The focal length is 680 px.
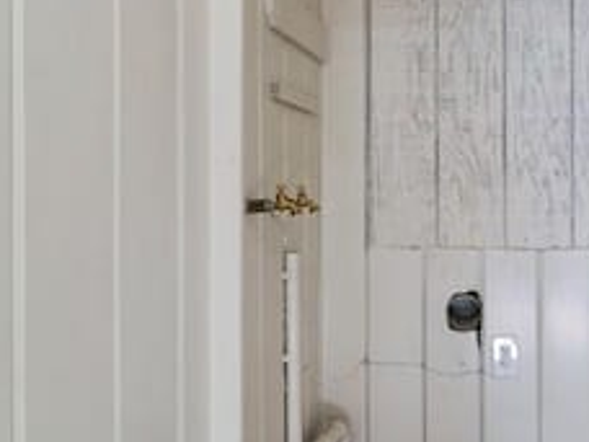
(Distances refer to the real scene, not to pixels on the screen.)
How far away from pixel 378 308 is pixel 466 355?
11.9 inches

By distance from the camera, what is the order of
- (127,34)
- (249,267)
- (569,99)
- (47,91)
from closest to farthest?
(47,91) < (127,34) < (249,267) < (569,99)

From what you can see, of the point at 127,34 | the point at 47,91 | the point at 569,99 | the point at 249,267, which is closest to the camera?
the point at 47,91

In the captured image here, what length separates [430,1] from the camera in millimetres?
1971

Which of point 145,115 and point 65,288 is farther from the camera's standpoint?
point 145,115

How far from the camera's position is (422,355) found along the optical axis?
2.04m

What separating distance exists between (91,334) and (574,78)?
1.51 meters

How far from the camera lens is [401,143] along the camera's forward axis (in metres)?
2.01

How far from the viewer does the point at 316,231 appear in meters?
2.03

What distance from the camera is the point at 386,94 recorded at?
2.02m

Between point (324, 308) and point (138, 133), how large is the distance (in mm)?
1198

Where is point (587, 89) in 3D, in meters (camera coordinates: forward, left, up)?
(1.84, -0.86, 0.39)

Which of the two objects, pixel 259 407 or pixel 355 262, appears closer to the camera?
pixel 259 407

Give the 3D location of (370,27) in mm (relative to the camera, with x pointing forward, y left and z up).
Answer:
(2025, -240, 585)

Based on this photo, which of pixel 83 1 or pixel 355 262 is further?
pixel 355 262

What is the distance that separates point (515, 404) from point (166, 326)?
1.26 meters

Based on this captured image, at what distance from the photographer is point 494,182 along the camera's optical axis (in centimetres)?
193

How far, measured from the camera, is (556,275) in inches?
74.8

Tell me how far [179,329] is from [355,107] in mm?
1095

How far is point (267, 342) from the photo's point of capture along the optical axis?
1.58 meters

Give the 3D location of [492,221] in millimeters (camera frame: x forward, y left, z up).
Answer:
(1945, -593, 0)

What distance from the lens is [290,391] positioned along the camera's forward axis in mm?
1657

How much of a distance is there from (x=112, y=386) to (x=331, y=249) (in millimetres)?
1189
